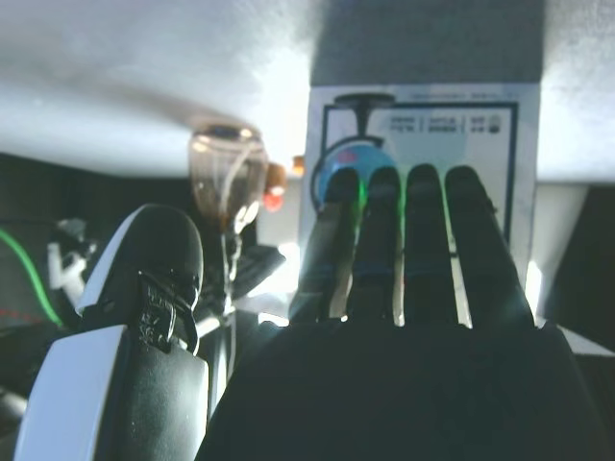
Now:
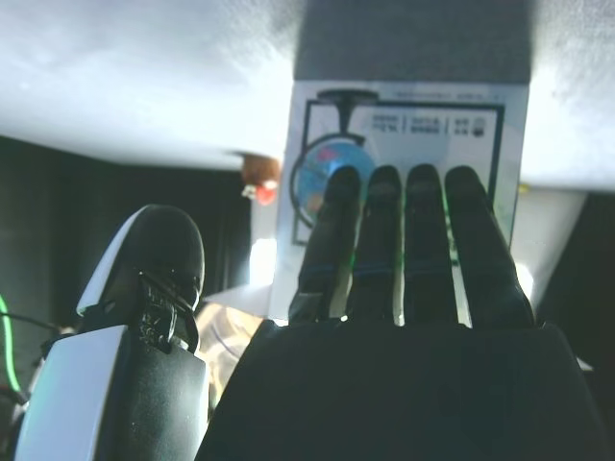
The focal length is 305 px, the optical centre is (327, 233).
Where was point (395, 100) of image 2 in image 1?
[411, 102]
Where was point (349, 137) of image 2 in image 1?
[368, 139]
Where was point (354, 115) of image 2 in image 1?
[371, 118]
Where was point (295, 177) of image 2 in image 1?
[316, 180]
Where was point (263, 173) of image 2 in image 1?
[269, 180]
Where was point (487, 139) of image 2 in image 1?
[503, 136]
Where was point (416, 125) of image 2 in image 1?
[433, 125]
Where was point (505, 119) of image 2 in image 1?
[520, 116]
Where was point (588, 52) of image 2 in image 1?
[599, 49]
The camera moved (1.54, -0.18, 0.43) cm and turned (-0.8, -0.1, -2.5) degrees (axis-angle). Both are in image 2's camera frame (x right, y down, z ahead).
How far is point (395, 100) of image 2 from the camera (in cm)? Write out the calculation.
Same point in image 1: (411, 102)
Lens distortion: small
Corrected for the turn = (411, 102) rotated by (0.8, 0.1, 2.5) degrees = (418, 101)
Disparity in x = 418 - 395 = 23 px
Pixels from centre = 418 - 327 = 91 px
Depth = (focal length * move right - pixels from centre * move ahead) / disparity = (305 * 1.54 - 91 * 0.43) / 23 = (469.7 - 39.13) / 23 = 430.57 / 23 = 18.7 cm
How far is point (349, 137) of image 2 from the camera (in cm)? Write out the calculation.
Same point in image 1: (368, 139)
Lens distortion: small
Corrected for the turn = (368, 139) rotated by (0.8, 0.1, 2.5) degrees = (373, 136)
Disparity in x = 373 - 349 = 24 px
Pixels from centre = 373 - 327 = 46 px
Depth = (focal length * move right - pixels from centre * move ahead) / disparity = (305 * 1.54 - 46 * 0.43) / 24 = (469.7 - 19.78) / 24 = 449.92 / 24 = 18.7 cm
